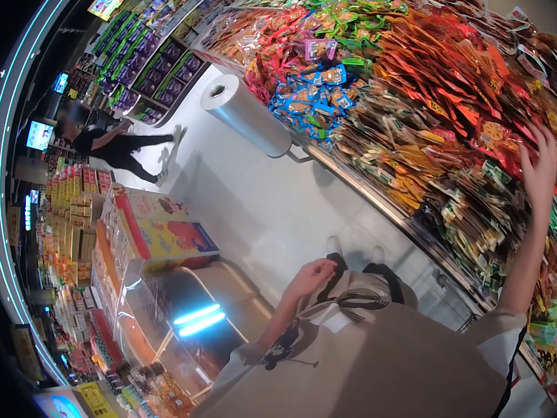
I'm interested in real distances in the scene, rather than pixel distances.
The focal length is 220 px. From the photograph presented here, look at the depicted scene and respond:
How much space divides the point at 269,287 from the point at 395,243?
3.448ft

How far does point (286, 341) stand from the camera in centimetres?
29.7

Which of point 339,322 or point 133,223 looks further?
point 133,223

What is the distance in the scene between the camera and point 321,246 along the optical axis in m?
1.519

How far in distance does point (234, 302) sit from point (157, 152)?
2.453 meters

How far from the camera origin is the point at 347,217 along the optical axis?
59.28 inches

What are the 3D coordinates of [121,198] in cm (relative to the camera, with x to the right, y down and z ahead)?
(-134.8, -8.4, 146.0)

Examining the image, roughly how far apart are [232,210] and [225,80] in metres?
1.650

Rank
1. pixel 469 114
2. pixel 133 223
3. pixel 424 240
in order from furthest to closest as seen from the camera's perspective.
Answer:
1. pixel 133 223
2. pixel 424 240
3. pixel 469 114

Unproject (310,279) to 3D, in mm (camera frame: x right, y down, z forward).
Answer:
(77, 174, 503)

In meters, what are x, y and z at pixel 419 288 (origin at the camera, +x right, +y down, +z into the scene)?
(1.019, 0.597, 1.250)

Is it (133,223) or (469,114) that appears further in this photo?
(133,223)

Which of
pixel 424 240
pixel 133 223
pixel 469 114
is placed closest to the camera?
pixel 469 114

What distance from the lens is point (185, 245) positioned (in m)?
1.640

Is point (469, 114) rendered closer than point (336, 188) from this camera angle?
Yes

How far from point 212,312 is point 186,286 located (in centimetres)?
26.4

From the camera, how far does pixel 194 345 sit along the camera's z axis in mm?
937

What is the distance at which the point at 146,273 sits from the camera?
1219 mm

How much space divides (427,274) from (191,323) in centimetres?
155.5

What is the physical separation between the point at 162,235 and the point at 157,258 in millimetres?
258

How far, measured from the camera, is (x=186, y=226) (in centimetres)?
192.0

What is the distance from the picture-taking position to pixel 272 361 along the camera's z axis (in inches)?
9.69

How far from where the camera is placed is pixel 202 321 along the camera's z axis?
106.1 centimetres
